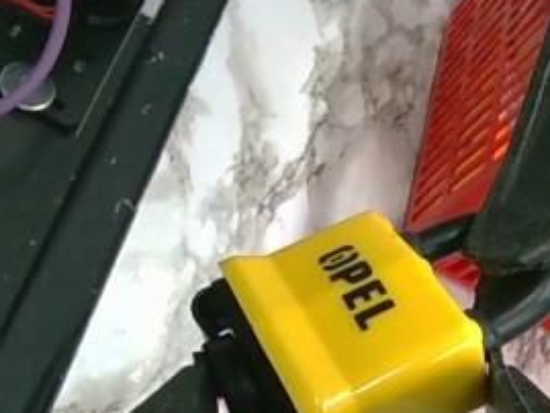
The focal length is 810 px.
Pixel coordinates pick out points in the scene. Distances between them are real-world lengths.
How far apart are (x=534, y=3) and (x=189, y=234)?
0.871 feet

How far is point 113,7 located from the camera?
0.509 m

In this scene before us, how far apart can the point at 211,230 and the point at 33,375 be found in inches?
5.43

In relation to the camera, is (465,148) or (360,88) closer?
(465,148)

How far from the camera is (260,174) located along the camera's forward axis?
540 millimetres

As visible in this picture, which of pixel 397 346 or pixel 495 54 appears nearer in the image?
pixel 397 346

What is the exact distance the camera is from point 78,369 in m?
0.431

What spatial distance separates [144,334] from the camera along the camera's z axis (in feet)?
1.494

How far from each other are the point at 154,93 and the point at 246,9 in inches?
4.35

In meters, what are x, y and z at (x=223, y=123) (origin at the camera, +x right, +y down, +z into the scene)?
(-0.032, -0.054, 0.544)

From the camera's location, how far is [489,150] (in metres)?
0.485

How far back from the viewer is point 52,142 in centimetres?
48.3

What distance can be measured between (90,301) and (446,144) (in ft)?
0.865

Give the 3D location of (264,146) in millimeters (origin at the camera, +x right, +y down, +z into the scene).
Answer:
(-5, -40, 552)

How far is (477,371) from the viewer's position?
0.434ft

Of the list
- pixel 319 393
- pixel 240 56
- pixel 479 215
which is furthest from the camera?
pixel 240 56

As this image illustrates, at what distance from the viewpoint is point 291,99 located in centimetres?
58.0

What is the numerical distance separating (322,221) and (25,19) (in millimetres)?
216

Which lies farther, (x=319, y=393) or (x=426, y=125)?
(x=426, y=125)

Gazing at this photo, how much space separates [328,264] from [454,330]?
0.028 metres

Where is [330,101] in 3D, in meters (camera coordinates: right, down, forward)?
(0.042, -0.076, 0.596)

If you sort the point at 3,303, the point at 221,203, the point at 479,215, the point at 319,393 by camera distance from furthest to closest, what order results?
the point at 221,203 → the point at 3,303 → the point at 479,215 → the point at 319,393

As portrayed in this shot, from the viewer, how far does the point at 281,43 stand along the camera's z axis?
60.0 cm
